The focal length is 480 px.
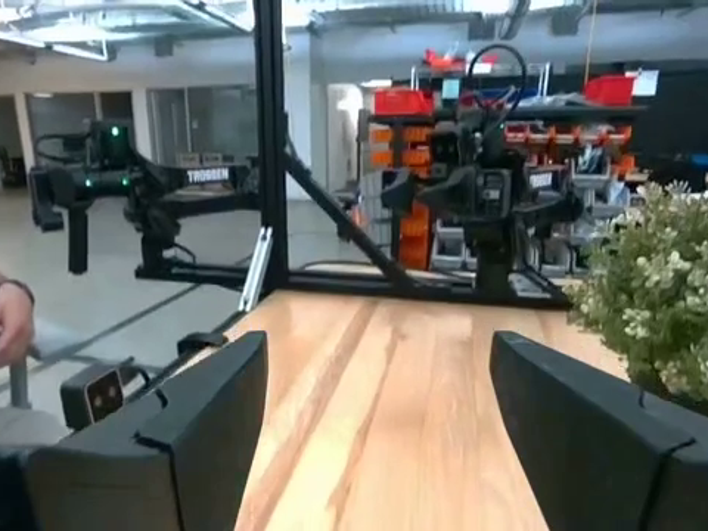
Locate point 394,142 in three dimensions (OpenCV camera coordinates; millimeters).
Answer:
(234, -717, 2824)

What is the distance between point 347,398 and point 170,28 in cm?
521.4

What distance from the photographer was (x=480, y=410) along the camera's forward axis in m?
0.465

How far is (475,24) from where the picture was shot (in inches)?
186.13

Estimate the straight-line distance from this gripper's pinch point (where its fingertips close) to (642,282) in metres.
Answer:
0.304

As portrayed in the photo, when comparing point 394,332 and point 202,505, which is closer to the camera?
point 202,505

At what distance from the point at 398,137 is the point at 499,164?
7.270 ft

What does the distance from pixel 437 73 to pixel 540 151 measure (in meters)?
2.138

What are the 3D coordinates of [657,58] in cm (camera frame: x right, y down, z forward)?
(251.1, -172.0, 408.5)

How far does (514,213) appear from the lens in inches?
27.85

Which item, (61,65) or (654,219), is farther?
(61,65)

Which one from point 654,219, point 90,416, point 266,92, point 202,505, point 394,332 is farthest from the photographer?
point 266,92

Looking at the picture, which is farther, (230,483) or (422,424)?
(422,424)

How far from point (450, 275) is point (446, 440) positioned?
1.685 feet

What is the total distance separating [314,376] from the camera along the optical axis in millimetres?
526

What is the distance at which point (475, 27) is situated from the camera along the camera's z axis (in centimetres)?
473.0

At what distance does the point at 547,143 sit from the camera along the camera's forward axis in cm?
219.1

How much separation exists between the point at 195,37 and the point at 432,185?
491.2 cm

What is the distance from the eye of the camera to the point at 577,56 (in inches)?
168.97

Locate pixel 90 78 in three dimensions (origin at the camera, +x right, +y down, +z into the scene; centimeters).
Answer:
(-265.3, -188.0, 470.5)

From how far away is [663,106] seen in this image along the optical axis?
3.871 metres

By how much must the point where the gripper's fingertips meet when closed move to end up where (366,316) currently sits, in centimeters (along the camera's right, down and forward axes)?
(1.2, 5.6, 60.3)

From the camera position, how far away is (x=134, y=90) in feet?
15.625

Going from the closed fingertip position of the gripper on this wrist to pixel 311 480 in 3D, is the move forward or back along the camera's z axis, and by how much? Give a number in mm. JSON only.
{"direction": "forward", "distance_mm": 259}

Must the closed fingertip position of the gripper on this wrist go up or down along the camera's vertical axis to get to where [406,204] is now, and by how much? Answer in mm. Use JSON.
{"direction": "up", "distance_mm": 98}

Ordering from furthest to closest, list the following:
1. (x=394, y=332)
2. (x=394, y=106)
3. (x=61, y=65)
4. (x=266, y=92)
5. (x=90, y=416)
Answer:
(x=61, y=65) > (x=394, y=106) > (x=266, y=92) > (x=394, y=332) > (x=90, y=416)

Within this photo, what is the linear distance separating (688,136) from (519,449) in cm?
463.3
